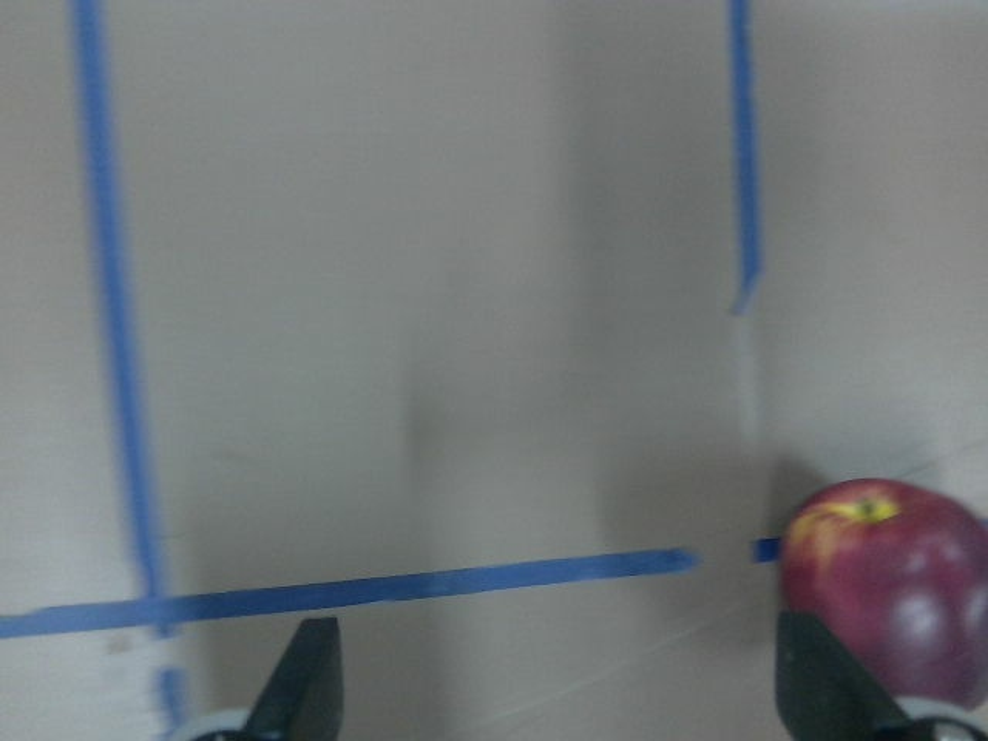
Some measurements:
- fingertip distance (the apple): 17.8 cm.
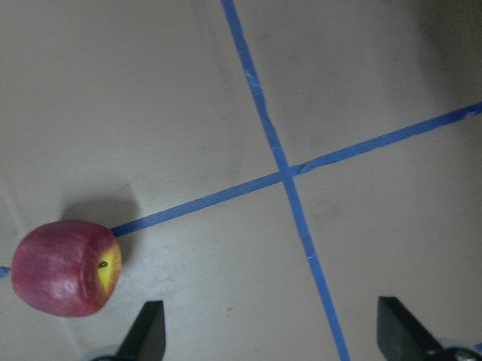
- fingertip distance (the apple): 17.4 cm.
